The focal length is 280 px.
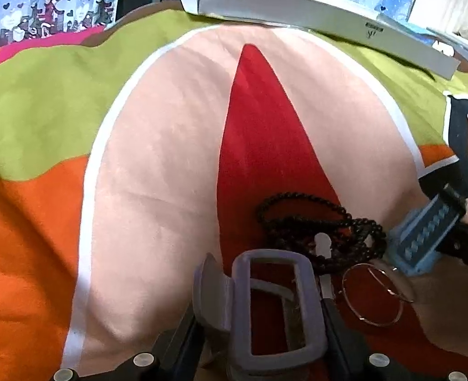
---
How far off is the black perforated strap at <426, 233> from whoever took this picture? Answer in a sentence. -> The camera is separated from the black perforated strap at <426, 233> by 149 mm.
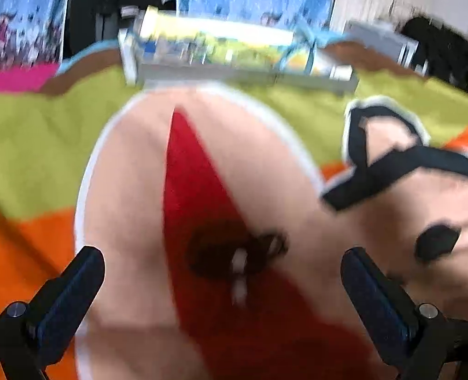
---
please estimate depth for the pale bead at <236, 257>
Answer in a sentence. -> From the viewpoint of this photo, the pale bead at <236, 257> is 264 mm away.
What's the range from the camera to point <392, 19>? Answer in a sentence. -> The distance from the camera to point <392, 19> is 1018 mm.
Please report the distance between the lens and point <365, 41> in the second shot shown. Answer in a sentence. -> Measured from the camera, point <365, 41> in the second shot shown is 993 mm away.
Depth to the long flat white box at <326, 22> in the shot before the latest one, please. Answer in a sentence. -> Looking through the camera, the long flat white box at <326, 22> in the shot before the latest one is about 242 mm away.
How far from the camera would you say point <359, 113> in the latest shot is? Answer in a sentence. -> The depth of point <359, 113> in the latest shot is 443 mm.
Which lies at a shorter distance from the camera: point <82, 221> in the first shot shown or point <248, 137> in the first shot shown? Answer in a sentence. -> Between point <82, 221> in the first shot shown and point <248, 137> in the first shot shown, the one closer to the camera is point <82, 221> in the first shot shown.
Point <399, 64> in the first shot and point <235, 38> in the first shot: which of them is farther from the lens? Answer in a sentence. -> Of the two, point <399, 64> in the first shot and point <235, 38> in the first shot, the farther is point <399, 64> in the first shot.
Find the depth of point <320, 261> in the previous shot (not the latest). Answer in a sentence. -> Relative to the camera, point <320, 261> in the previous shot (not the latest) sits at a depth of 157 mm.
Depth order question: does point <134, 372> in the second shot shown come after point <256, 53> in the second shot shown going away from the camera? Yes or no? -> no
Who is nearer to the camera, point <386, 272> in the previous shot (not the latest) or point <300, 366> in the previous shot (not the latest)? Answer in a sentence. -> Comparing how far point <386, 272> in the previous shot (not the latest) and point <300, 366> in the previous shot (not the latest) are from the camera, the nearer is point <300, 366> in the previous shot (not the latest).
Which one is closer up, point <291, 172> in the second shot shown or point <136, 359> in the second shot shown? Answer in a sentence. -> Looking at point <291, 172> in the second shot shown and point <136, 359> in the second shot shown, the camera sits closer to point <136, 359> in the second shot shown.
